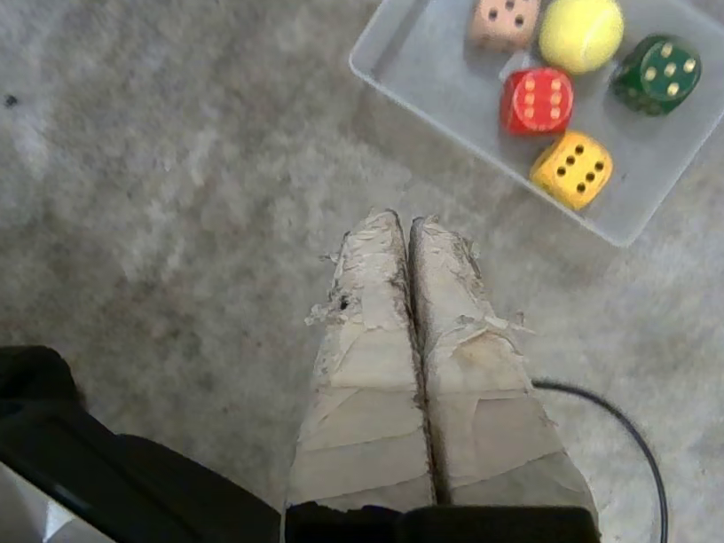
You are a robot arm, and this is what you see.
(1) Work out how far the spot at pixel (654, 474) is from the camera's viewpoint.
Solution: The camera is 53.9 centimeters from the spot at pixel (654, 474).
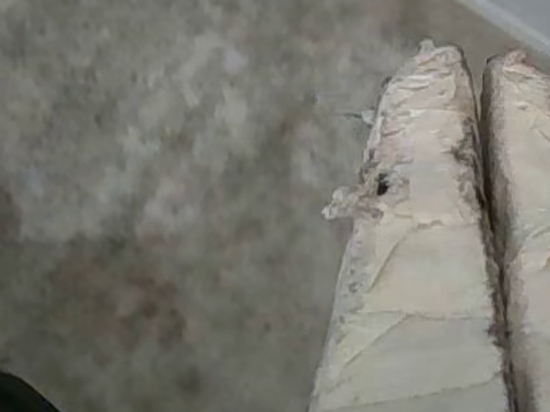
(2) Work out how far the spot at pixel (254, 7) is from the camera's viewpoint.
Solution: The camera is 59.0 centimeters from the spot at pixel (254, 7).
